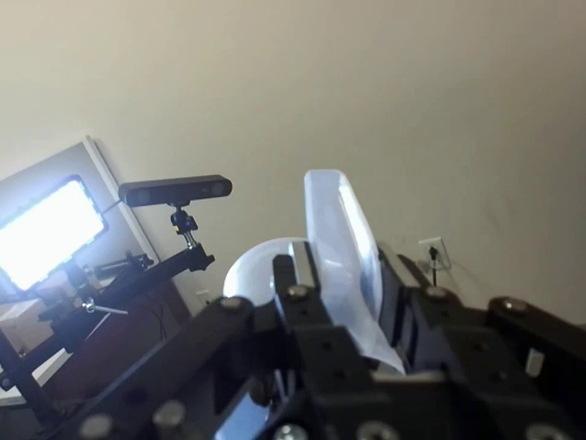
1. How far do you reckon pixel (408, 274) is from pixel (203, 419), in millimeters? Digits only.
78
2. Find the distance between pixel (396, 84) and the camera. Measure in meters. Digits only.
1.200
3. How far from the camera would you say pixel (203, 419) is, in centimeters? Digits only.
9.2
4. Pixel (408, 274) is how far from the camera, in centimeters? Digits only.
14.3
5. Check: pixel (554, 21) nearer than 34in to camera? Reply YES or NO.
NO.
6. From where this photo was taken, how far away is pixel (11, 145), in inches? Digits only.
56.1
